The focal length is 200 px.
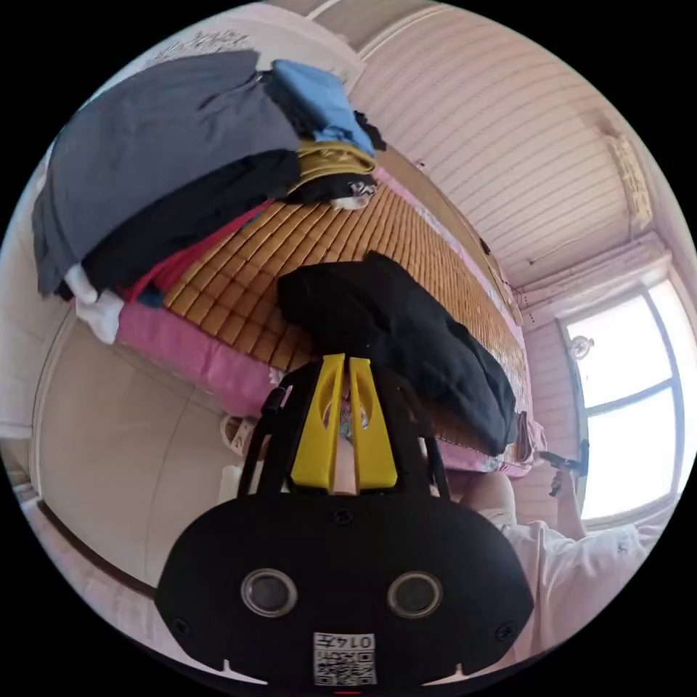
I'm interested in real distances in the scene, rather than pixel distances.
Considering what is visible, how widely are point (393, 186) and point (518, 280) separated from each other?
7.553 ft

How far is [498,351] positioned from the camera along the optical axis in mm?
886

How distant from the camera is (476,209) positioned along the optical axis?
1.54 m

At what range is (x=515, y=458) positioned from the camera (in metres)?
0.74

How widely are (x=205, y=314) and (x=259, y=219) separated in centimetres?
22.1

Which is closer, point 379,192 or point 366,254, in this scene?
point 366,254

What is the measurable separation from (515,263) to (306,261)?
2723 mm

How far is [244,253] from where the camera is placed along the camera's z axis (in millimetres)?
287

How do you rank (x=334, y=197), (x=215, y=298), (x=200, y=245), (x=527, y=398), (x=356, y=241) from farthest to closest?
(x=527, y=398) > (x=356, y=241) > (x=334, y=197) > (x=215, y=298) > (x=200, y=245)

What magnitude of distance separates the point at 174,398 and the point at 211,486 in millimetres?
358

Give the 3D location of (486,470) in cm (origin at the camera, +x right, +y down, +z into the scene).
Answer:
(50.5, 42.5, 59.8)

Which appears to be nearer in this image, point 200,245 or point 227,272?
point 200,245

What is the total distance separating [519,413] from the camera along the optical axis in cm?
88.7

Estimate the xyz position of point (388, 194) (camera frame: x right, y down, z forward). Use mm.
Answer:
(154, -674, 691)

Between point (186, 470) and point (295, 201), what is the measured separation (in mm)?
905

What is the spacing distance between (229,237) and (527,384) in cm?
186.2

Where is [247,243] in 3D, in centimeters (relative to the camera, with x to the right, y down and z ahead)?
(-17.8, -19.3, 29.3)

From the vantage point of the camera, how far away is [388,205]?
0.64 m

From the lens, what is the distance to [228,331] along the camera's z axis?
248mm

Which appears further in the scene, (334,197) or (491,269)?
(491,269)

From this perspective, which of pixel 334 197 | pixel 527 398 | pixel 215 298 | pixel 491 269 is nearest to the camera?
pixel 215 298

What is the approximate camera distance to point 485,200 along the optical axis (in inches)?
55.84

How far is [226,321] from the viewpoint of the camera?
9.83 inches
